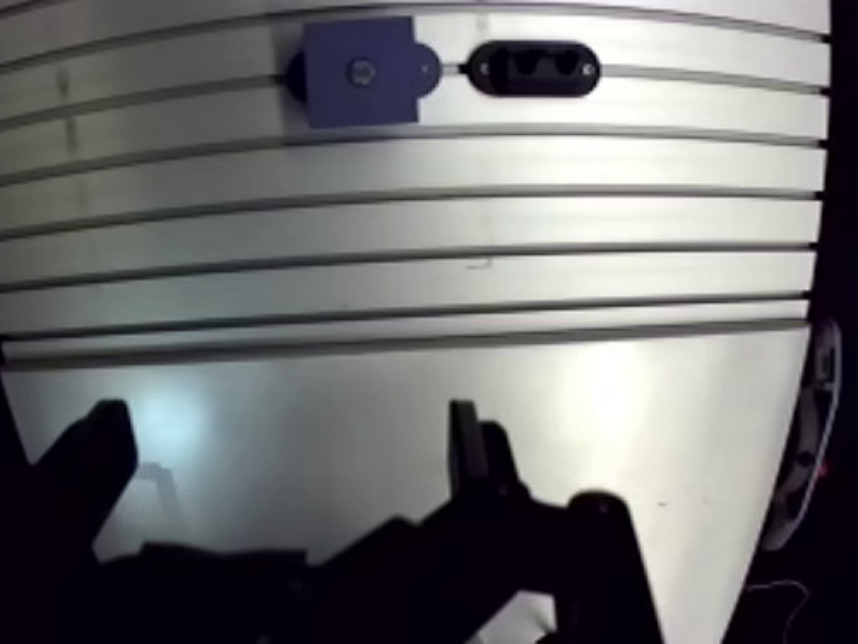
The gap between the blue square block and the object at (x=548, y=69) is 16 mm.
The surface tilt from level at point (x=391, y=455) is 0°.
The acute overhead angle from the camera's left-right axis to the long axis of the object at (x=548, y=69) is 3°.
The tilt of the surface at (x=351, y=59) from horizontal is 3°.
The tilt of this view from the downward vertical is 20°.
